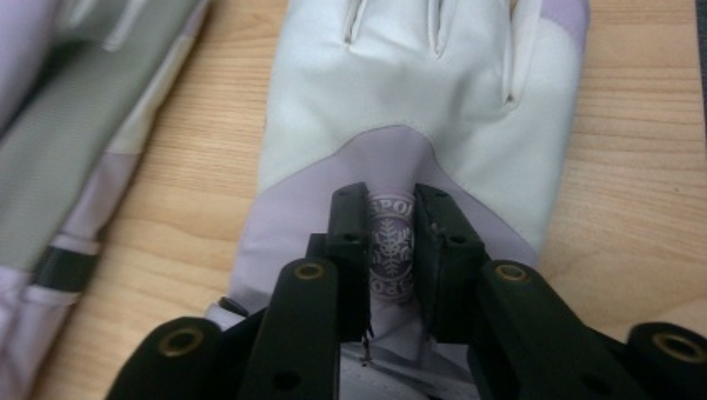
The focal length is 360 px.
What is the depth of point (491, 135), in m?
0.097
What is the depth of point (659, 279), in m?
0.122
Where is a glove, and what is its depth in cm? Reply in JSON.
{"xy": [422, 87], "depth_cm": 9.3}
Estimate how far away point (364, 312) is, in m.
0.073
